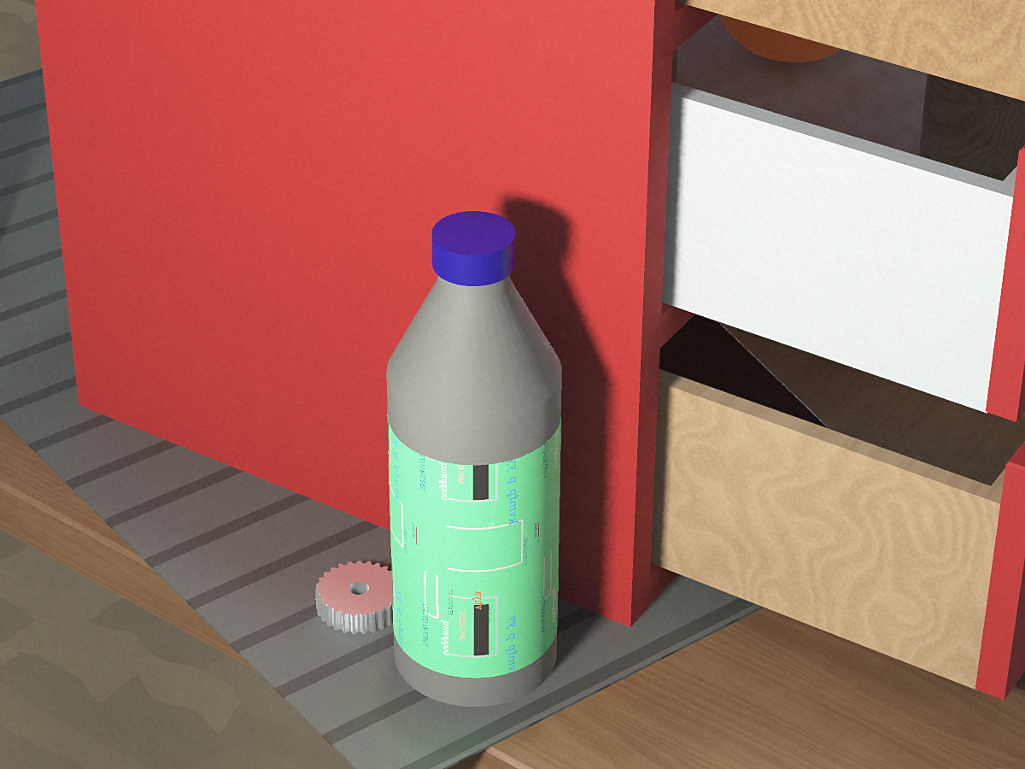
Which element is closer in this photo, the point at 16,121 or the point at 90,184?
the point at 90,184

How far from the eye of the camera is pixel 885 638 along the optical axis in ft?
3.455

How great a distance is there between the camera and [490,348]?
97.1cm

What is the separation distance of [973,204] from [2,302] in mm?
534

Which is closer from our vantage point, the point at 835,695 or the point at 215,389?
the point at 835,695

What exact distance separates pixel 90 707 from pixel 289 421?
1.331 m

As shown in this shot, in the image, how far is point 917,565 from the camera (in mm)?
1025

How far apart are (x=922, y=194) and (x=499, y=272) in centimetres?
15.1

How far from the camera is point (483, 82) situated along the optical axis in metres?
0.991

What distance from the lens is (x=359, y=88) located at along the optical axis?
1026 mm

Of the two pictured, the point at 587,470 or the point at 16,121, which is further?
the point at 16,121

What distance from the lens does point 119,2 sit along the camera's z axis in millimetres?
1074

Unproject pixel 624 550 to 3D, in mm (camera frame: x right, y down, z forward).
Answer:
(44, 66, 1072)

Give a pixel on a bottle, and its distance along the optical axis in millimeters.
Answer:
[474, 477], 989 millimeters

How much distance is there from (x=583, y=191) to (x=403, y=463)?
4.73 inches

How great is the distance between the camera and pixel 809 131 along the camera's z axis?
37.64 inches

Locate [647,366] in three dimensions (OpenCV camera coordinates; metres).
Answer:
(0.051, -0.007, 1.024)

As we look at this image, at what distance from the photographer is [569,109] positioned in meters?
0.975
